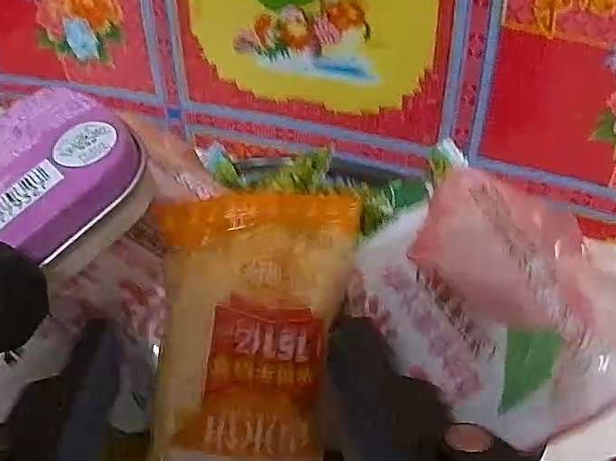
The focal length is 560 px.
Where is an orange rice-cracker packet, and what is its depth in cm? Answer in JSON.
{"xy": [259, 267], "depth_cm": 11.9}
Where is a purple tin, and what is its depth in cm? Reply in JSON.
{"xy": [50, 181], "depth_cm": 9.6}
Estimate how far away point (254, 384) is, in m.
0.106
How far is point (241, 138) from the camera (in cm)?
28.7
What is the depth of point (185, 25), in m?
0.260
